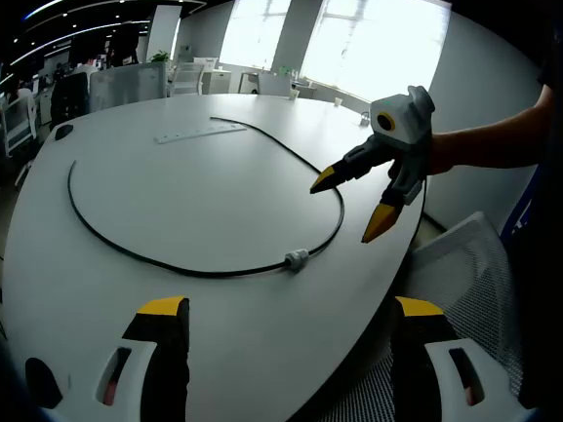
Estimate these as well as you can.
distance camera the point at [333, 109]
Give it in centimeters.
156.9 centimeters
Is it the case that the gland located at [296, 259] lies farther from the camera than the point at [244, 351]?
Yes
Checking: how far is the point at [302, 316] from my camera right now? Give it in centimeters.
21.6 centimeters
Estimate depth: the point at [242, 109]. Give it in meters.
0.841 meters
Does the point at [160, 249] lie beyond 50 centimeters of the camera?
No
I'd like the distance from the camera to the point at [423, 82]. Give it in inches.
65.2 inches
